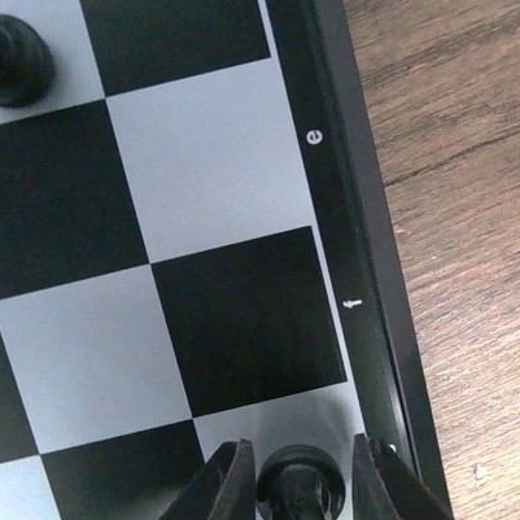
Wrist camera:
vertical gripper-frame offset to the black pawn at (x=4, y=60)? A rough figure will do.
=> Up: 0.07 m
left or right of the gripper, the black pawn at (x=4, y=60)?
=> Left
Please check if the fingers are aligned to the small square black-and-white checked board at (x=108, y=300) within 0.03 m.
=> No
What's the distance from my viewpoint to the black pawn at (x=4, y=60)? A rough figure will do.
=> 0.08 m
